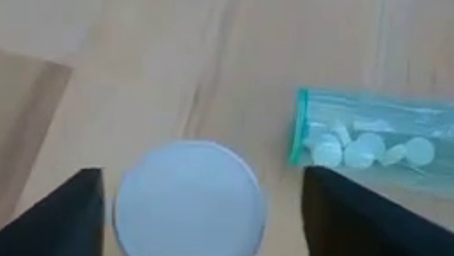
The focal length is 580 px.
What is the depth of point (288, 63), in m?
0.18
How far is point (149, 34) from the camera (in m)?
0.19
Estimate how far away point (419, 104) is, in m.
0.15
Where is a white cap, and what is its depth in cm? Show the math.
Pixel: (188, 214)
Endpoints: (114, 216), (265, 216)
Span in pixels = 265 − 114 = 151 px
Real span ≈ 2.6 cm
Depth = focal length × real span ÷ span in pixels = 580 × 2.6 ÷ 151 = 10.0 cm
